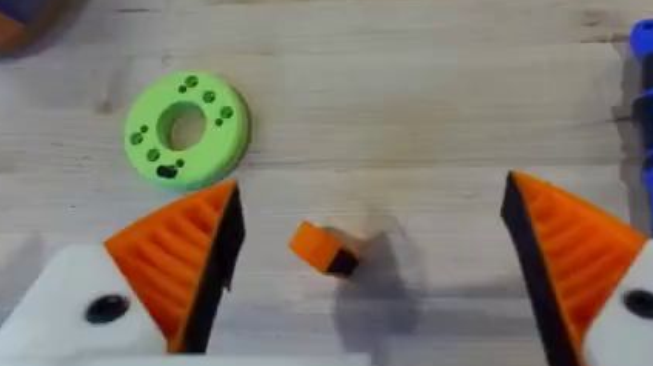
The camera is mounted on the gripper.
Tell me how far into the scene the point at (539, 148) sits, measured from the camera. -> 0.385 metres
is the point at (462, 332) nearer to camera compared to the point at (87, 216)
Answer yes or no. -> yes
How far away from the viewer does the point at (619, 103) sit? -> 0.380 metres
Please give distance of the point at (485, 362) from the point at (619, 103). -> 0.200 metres
